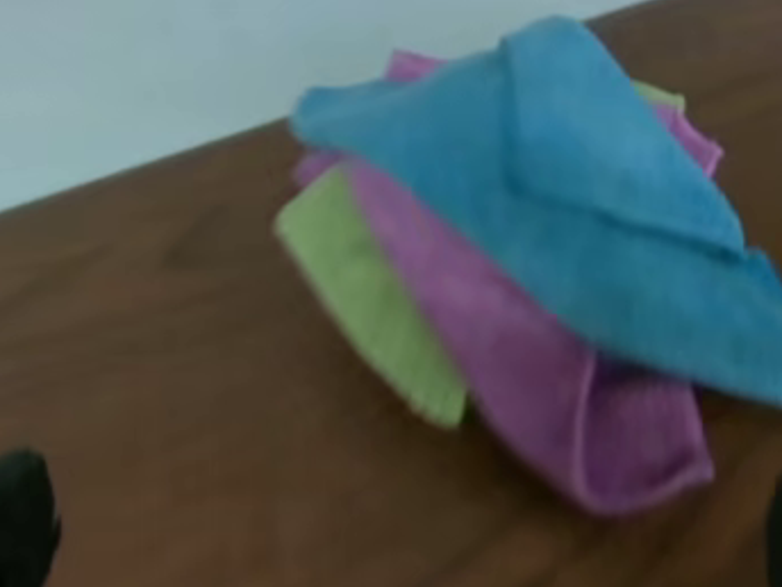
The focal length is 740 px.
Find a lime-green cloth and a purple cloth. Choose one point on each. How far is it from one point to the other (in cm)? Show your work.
Lime-green cloth: at (323, 230), depth ~ 35.4 cm
Purple cloth: at (596, 419), depth ~ 30.5 cm
Gap across the image ~ 14.2 cm
Depth gap = 35.4 - 30.5 = 4.9 cm
Total distance = sqrt(gap across the image**2 + depth gap**2) = sqrt(14.2**2 + 4.9**2) = 15.0 cm
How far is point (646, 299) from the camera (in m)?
0.316
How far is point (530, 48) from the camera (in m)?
0.364
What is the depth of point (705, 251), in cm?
33.7
